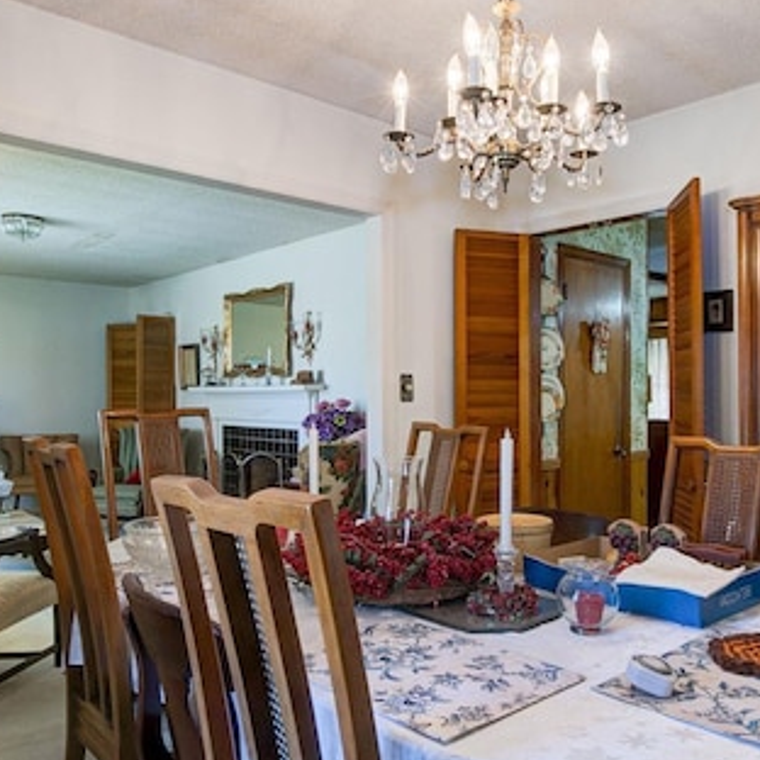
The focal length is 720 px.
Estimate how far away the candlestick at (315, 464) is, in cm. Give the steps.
Endpoints: (312, 425), (315, 494)
Actual span: about 16.5 cm
Span in the image = sqrt((315 - 312)^2 + (494 - 425)^2) = 69 px
Distance = focal length * actual span / span in the image = 720 * 16.5 / 69 = 172.2 cm
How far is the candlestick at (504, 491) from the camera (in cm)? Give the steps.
Endpoints: (506, 429), (506, 553)
Actual span: about 24.5 cm
Span in the image = 553 - 429 = 124 px
Distance = focal length * actual span / span in the image = 720 * 24.5 / 124 = 142.3 cm
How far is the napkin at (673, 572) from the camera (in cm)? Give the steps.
Endpoints: (615, 581), (745, 567)
Actual span: about 27.7 cm
Span in the image = sqrt((745 - 615)^2 + (581 - 567)^2) = 131 px
Distance = focal length * actual span / span in the image = 720 * 27.7 / 131 = 152.2 cm
